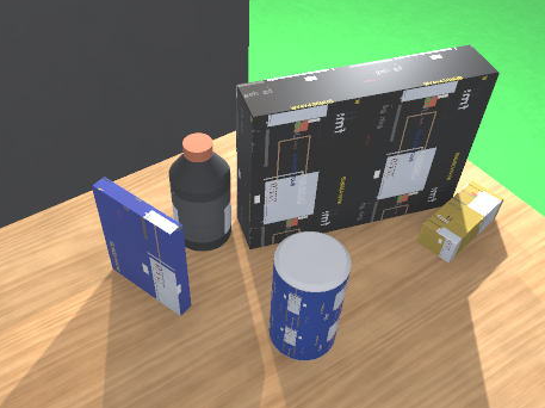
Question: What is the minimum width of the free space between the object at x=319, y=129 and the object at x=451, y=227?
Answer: approx. 7 mm

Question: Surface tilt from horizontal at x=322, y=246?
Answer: approx. 0 degrees

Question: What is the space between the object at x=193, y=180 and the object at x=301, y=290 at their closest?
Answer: approx. 108 mm

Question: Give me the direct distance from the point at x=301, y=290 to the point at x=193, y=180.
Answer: approx. 176 mm

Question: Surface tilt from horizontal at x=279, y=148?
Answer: approx. 90 degrees

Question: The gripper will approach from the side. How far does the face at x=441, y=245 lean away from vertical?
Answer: approx. 0 degrees

